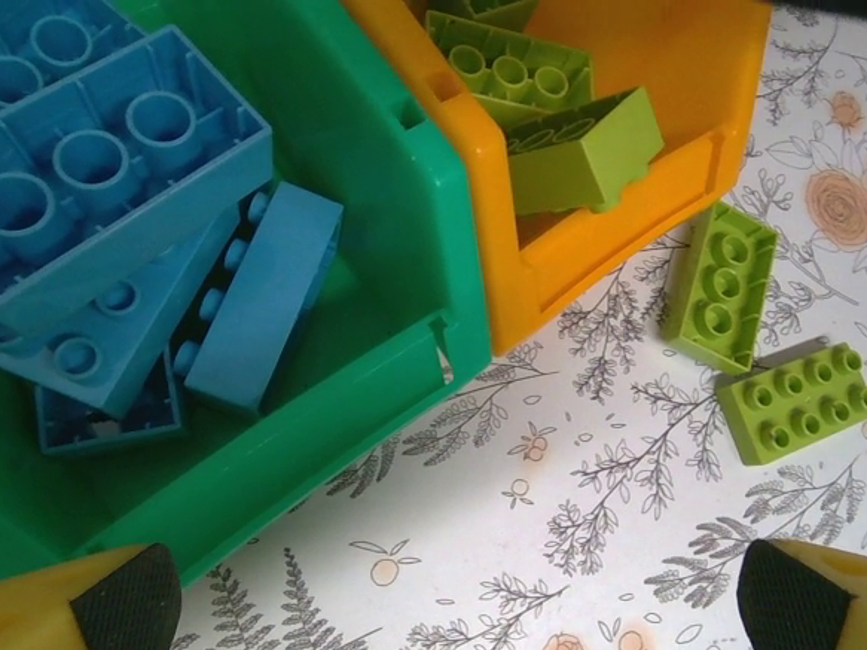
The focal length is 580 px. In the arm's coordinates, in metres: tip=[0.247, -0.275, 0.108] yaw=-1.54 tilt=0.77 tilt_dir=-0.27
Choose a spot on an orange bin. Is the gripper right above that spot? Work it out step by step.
Orange bin: at (695, 52)
Where the gripper would land: (375, 546)
Error right in the image ≈ 0.092 m
Error up in the image ≈ 0.153 m
Image right, in the arm's axes = (cos(yaw), sin(yaw)) = (cos(-1.54), sin(-1.54)) = (0.031, -1.000)
Image up, in the arm's axes = (-sin(yaw), cos(yaw)) = (1.000, 0.031)
Move = error right × image right + error up × image up = 0.092 × (0.031, -1.000) + 0.153 × (1.000, 0.031) = (0.156, -0.087) m
Target = tip + move = (0.247, -0.275) + (0.156, -0.087) = (0.403, -0.362) m
Length of the move = √(0.156² + (-0.087)²) = 0.179 m
Lined up (within 0.02 m)? 0.179 ≥ 0.02, so no
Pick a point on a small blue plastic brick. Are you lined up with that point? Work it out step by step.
Small blue plastic brick: at (278, 271)
Where the gripper would land: (375, 546)
Error right in the image ≈ -0.034 m
Error up in the image ≈ 0.073 m
Image right, in the arm's axes = (cos(yaw), sin(yaw)) = (cos(-1.54), sin(-1.54)) = (0.031, -1.000)
Image up, in the arm's axes = (-sin(yaw), cos(yaw)) = (1.000, 0.031)
Move = error right × image right + error up × image up = -0.034 × (0.031, -1.000) + 0.073 × (1.000, 0.031) = (0.072, 0.036) m
Target = tip + move = (0.247, -0.275) + (0.072, 0.036) = (0.319, -0.239) m
Length of the move = √(0.072² + 0.036²) = 0.080 m
Lined up (within 0.02 m)? 0.080 ≥ 0.02, so no
